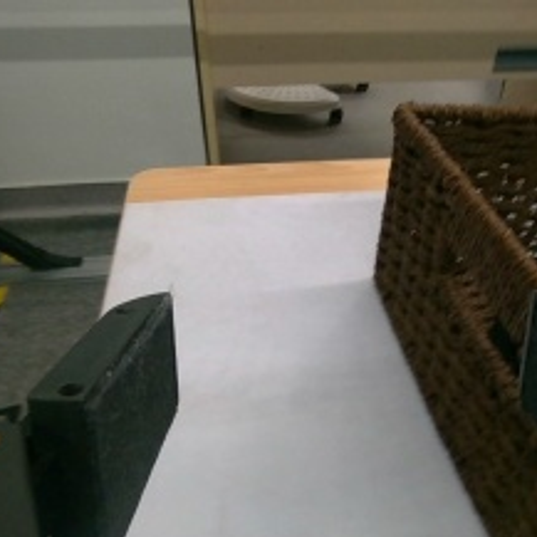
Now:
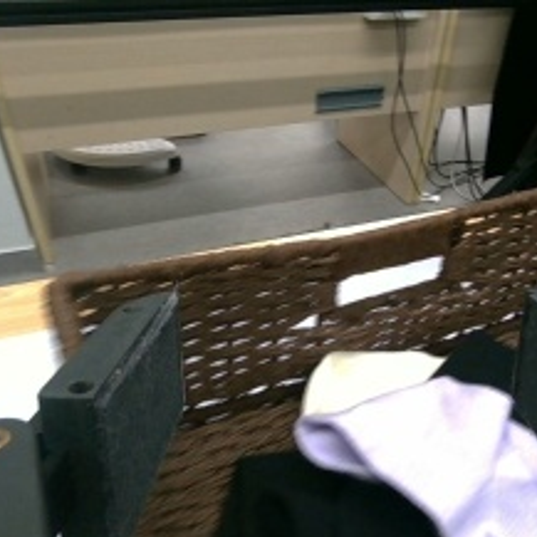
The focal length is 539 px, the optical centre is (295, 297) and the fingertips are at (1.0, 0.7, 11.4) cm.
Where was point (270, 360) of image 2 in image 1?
[535, 222]
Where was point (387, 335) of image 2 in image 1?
out of view
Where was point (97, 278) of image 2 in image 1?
[434, 110]
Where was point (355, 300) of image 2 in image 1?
out of view
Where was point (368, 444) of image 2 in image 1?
out of view
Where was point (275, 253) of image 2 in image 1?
out of view
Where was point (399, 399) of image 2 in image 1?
out of view
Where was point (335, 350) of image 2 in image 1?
out of view
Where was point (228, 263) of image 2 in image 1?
[532, 117]
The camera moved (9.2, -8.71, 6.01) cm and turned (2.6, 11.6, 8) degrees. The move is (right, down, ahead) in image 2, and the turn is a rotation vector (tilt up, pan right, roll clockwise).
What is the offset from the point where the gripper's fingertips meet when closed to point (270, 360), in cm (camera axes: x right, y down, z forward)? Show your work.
Match in image 1: (535, 222)
Lens distortion: small
With the camera's turn undone = (535, 222) rotated by (-2.6, -11.6, -8) degrees = (403, 228)
Disparity in x = 403 - 270 = 133 px
Pixels from centre = 403 - 295 = 108 px
Depth = (focal length × move right - pixels from centre × move ahead) / disparity = (539 × 9.2 - 108 × 6.01) / 133 = (4958.8 - 649.08) / 133 = 4309.72 / 133 = 32.4 cm
Right of the camera = (x - centre x) × depth / focal length = (270 - 295) × 32.4 / 539 = -1.5 cm
Down from the camera = (y - centre y) × depth / focal length = (360 - 297) × 32.4 / 539 = 3.8 cm
Offset = (right, down, depth) - fingertips = (-1.5, 3.8, 32.4) - (1.0, 0.7, 11.4) = (-2.5, 3.1, 21.0) cm
Would the fingertips close on that exact spot? no
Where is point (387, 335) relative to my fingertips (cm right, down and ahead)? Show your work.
Match in image 1: out of view, so can't triangulate
Estimated depth ≈ 35.5 cm
Right of the camera = (x - centre x) × depth / focal length = (387 - 295) × 35.5 / 539 = 6.1 cm
Down from the camera = (y - centre y) × depth / focal length = (335 - 297) × 35.5 / 539 = 2.5 cm
Offset = (right, down, depth) - fingertips = (6.1, 2.5, 35.5) - (1.0, 0.7, 11.4) = (5.1, 1.8, 24.1) cm
Would the fingertips close on that exact spot? no
